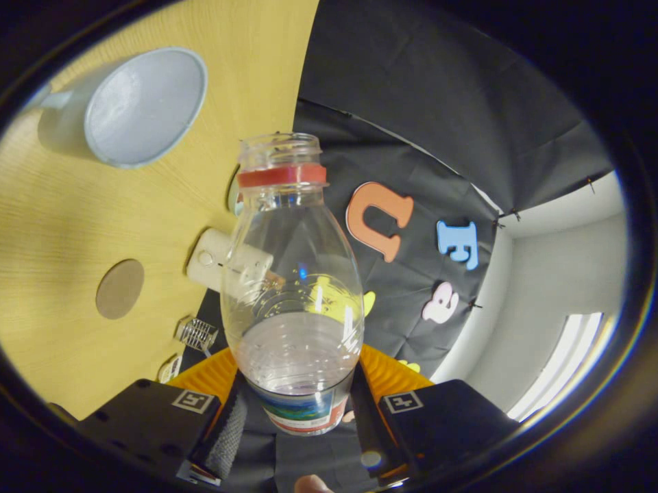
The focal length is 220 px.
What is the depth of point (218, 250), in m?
0.45
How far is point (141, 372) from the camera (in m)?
0.44
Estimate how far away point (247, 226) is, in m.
0.08
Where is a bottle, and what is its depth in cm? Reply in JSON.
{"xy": [291, 292], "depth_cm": 8.0}
